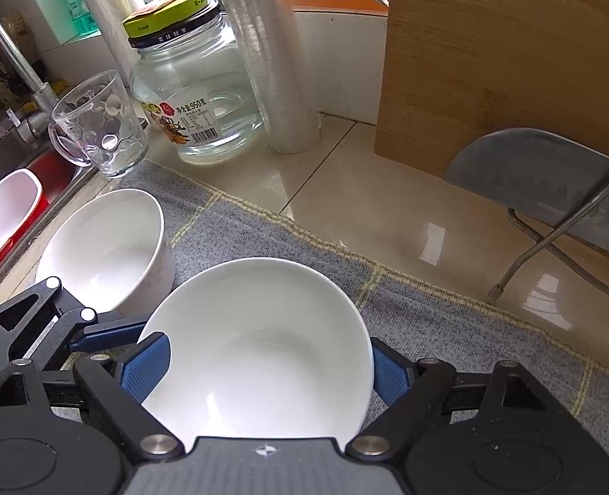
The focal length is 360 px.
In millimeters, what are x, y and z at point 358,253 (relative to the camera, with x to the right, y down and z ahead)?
(35, 4, 232)

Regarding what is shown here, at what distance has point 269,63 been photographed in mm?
244

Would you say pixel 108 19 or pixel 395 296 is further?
pixel 108 19

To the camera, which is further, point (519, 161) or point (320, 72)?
point (320, 72)

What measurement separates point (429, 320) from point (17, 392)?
0.20m

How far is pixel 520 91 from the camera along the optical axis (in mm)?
137

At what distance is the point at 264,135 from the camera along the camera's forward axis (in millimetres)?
331

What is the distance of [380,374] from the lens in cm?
11.4

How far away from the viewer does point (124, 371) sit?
9.2 cm

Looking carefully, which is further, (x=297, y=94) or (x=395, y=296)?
(x=297, y=94)

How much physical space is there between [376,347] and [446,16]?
0.513 ft

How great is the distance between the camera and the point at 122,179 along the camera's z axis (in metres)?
0.33

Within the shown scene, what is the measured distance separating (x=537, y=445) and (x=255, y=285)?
0.13 metres

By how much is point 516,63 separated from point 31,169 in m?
0.62

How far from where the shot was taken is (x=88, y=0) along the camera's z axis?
24.5cm

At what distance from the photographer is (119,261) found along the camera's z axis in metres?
0.26

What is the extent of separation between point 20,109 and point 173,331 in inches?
36.92

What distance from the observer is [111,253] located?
0.25 meters

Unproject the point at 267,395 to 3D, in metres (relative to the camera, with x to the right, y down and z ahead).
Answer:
(-0.015, 0.063, 0.143)

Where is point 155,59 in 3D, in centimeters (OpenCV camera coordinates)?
(-11.5, -15.3, 24.2)

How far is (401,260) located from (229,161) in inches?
7.09

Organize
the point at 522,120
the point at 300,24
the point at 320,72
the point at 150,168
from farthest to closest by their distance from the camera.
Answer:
the point at 150,168 > the point at 320,72 > the point at 300,24 > the point at 522,120

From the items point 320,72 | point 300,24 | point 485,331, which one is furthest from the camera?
point 320,72
